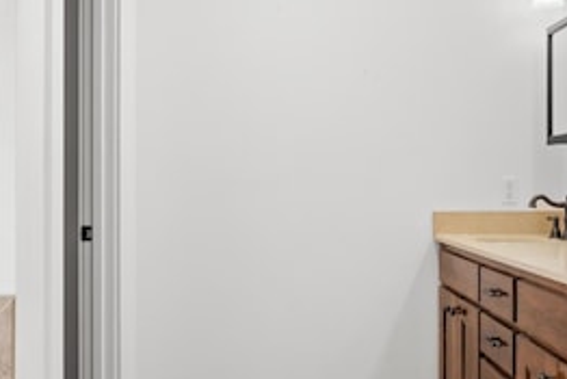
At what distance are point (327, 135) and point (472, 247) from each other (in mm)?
868

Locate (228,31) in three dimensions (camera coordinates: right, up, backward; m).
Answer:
(-0.22, 0.65, -2.93)

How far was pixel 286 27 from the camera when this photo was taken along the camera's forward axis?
294 centimetres

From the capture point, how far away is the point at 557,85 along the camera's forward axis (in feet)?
8.98

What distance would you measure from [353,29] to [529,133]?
87 centimetres

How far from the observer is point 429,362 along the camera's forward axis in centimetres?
289

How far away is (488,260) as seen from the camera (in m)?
2.16

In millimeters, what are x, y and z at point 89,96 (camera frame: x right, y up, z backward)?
(-698, 333, -2571)

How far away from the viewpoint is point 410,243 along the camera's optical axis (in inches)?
115

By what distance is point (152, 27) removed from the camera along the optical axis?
115 inches

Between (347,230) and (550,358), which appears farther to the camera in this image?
(347,230)

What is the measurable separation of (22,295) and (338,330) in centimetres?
159

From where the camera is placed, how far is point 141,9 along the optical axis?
2.93 metres

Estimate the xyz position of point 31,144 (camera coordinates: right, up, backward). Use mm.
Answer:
(-595, 105, -1681)

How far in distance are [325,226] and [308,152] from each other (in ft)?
1.04

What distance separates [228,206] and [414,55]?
3.32 feet

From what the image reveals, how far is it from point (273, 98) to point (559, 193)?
1.26 meters

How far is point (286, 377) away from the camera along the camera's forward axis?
290 cm

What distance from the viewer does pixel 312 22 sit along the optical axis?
9.65ft

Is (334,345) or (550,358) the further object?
(334,345)
